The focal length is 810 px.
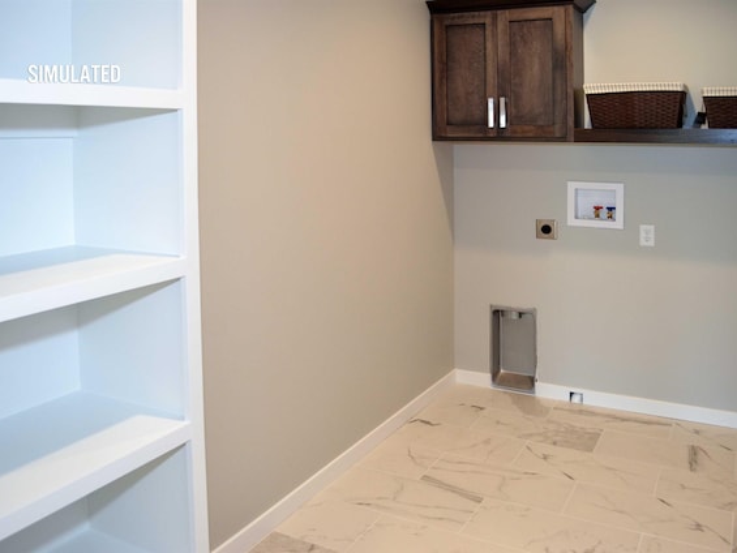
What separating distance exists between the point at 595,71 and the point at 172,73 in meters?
2.74

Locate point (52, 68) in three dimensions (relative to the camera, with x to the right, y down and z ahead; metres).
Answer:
(-0.77, -0.51, 2.00)

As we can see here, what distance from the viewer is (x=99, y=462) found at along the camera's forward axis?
166 cm

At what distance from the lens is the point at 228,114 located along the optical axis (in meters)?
2.73

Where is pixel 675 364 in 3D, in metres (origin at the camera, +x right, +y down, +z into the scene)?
(1.53, 0.44, 4.02)

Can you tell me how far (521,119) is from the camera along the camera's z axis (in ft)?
12.7

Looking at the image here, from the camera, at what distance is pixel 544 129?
3.83 meters

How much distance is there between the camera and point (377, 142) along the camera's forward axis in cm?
365

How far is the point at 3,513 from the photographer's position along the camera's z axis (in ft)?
4.79

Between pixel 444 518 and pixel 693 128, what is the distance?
1976 millimetres

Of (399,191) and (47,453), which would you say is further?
(399,191)

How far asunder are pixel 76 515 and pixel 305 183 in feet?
4.88

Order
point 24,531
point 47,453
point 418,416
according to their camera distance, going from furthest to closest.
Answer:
point 418,416, point 24,531, point 47,453

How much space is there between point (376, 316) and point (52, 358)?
1.88 m

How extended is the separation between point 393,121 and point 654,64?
4.11 ft

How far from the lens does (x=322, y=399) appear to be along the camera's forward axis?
3.39 metres

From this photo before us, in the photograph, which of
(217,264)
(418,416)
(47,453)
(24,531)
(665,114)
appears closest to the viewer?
(47,453)

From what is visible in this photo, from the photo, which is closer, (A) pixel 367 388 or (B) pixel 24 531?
(B) pixel 24 531

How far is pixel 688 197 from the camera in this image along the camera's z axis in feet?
12.6

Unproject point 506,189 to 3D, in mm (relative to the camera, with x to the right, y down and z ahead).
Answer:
(732, -459, 4298)

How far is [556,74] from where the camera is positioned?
12.3ft

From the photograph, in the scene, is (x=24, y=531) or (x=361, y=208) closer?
(x=24, y=531)

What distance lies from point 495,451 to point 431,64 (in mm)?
1932
